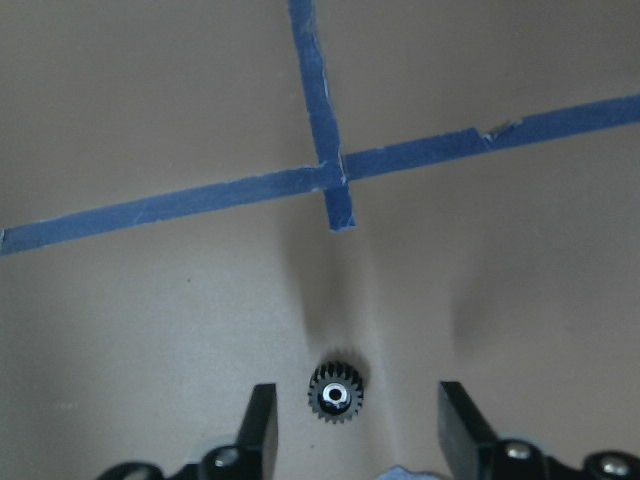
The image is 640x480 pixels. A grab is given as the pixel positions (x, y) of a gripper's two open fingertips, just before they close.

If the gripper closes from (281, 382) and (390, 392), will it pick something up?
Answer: Yes

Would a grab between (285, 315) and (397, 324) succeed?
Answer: No

